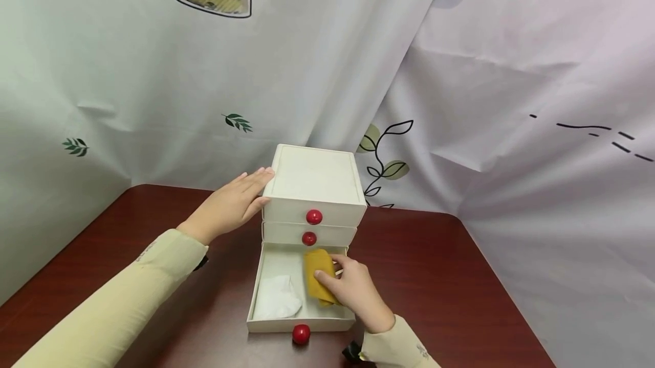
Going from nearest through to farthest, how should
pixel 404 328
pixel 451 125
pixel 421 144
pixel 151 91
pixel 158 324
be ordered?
1. pixel 404 328
2. pixel 158 324
3. pixel 151 91
4. pixel 451 125
5. pixel 421 144

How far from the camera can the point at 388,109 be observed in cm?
56.7

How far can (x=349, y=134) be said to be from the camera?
0.570m

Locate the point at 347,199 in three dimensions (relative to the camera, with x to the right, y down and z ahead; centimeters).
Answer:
(2.8, 3.1, 43.8)

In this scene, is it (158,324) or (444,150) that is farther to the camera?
(444,150)

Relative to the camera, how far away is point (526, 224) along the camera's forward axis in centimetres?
53.9

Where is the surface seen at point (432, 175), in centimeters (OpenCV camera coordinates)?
(28.4, -2.8, 67.0)

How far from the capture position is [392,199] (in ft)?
2.460

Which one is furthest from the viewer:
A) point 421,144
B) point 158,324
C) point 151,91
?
point 421,144

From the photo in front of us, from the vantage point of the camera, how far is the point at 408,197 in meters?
0.740

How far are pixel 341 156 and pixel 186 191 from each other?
455 mm

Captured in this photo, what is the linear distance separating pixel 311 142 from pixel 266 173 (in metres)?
0.179

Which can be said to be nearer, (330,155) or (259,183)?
(259,183)

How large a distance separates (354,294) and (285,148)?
1.170 feet

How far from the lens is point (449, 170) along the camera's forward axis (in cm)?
63.3

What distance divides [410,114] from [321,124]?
21.4 cm

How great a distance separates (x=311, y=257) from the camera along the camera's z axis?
45.1cm

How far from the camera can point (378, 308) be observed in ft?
1.167

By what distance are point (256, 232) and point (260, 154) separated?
0.715ft

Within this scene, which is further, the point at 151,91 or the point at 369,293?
the point at 151,91

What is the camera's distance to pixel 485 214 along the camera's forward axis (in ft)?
2.059

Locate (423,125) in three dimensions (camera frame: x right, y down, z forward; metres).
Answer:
(0.221, -0.159, 0.575)

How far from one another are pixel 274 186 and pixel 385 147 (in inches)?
13.45
